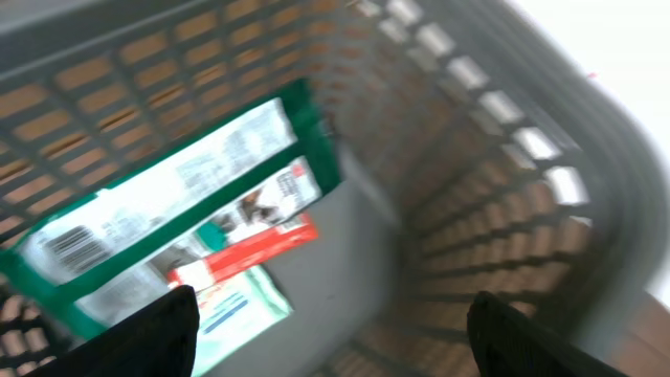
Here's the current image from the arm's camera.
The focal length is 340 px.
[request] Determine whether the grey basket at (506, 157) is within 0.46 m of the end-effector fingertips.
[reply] Yes
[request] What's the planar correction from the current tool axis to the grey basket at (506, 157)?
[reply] Right 0.129 m and down 0.020 m
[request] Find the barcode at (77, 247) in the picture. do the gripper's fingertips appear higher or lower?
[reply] Lower
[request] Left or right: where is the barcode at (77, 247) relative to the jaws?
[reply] Left
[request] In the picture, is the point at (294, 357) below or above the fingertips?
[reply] Below
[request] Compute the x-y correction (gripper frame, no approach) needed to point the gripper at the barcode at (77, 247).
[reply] Left 0.207 m and down 0.088 m
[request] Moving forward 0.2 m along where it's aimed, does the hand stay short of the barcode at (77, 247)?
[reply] No
